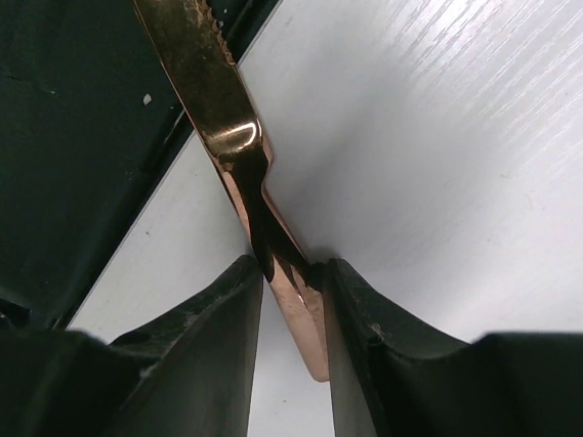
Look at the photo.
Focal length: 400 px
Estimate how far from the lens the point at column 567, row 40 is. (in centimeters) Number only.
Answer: 10.4
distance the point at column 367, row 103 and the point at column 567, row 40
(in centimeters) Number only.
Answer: 5.5
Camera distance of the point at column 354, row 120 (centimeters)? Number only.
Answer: 12.1
